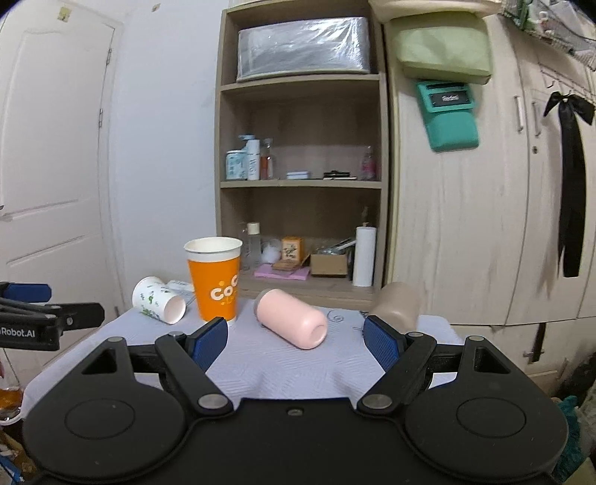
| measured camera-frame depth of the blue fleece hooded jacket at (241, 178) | Not in the image |
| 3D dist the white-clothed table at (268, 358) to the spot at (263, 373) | 3.3 cm |
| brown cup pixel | (399, 304) |
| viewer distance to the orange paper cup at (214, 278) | 39.2 cm |
